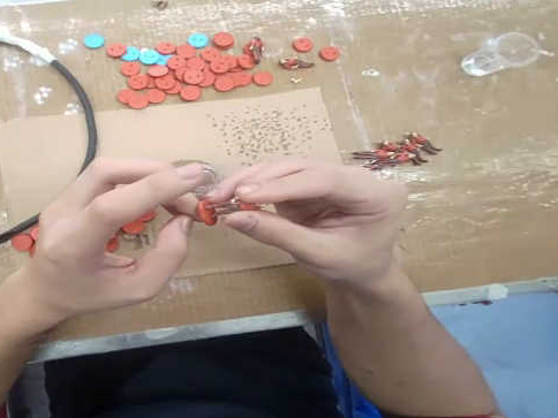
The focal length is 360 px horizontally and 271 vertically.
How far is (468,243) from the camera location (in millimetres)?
402

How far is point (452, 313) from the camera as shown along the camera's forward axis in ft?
2.307

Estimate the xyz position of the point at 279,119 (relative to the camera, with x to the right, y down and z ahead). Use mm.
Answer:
(0, -103, 330)

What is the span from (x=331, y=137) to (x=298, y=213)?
13.9cm

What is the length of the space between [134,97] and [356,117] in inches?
7.81

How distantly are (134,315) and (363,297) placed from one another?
165 millimetres

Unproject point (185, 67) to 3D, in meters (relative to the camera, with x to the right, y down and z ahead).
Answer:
(-0.075, -0.162, 0.293)

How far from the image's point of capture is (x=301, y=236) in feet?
0.652

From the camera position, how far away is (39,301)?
17.0 centimetres

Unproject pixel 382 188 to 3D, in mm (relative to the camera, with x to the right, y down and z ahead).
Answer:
(45, -14, 207)

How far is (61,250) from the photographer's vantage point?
135 mm

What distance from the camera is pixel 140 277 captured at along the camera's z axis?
0.174 meters

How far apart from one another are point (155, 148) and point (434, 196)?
0.813 ft

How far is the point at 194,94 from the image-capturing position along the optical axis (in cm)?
29.8

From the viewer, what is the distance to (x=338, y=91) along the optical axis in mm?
356

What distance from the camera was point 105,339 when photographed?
27.7cm
